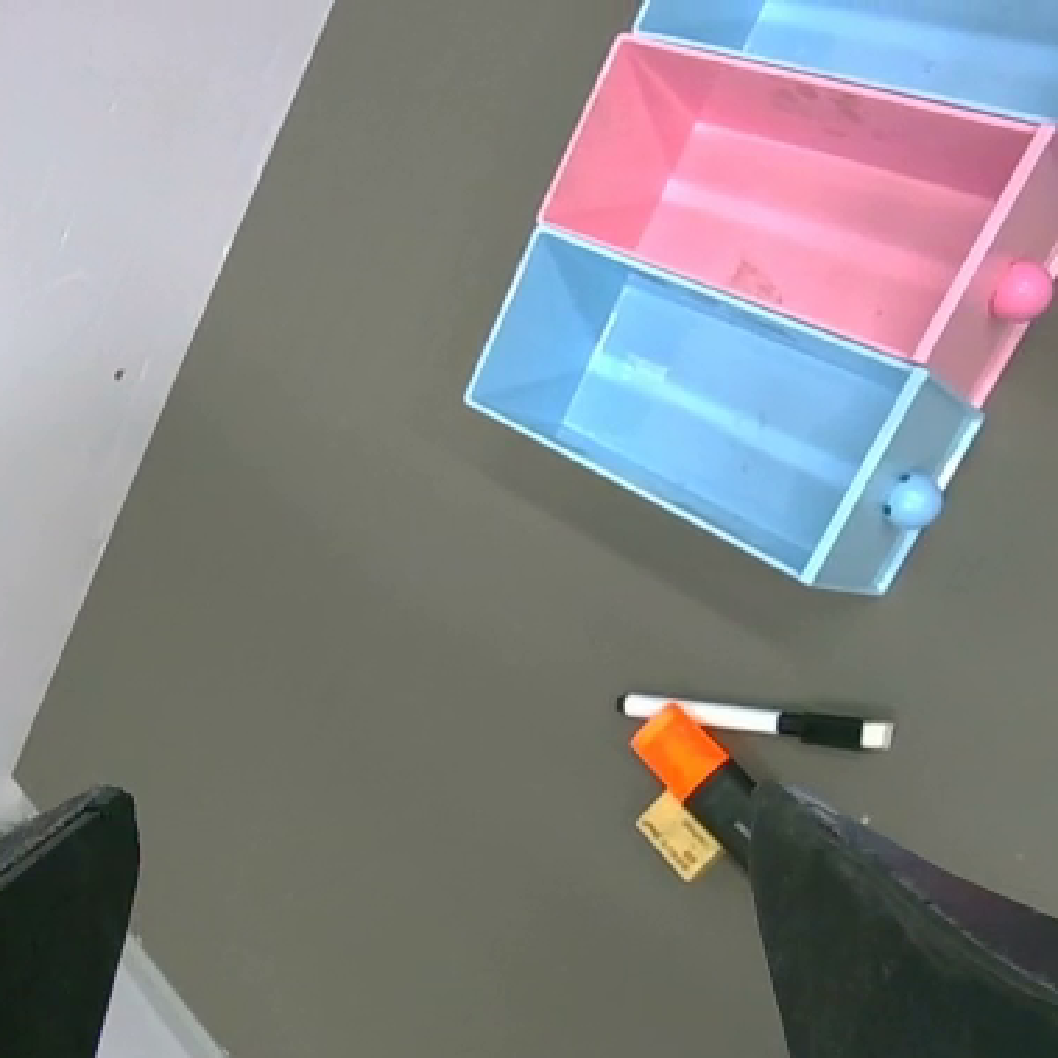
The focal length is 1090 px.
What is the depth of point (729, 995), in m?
0.437
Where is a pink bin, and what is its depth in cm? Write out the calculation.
Position in the image: (908, 224)
Opposite edges: (594, 90), (1050, 280)
Size in the image = √((1050 − 594)² + (280 − 90)²) = 494 px
Physical size ≈ 18.1 cm
Distance = focal length × physical size ÷ size in the image = 1090 × 18.1 ÷ 494 = 39.9 cm
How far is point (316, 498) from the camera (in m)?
0.590
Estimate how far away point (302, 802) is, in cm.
58.5
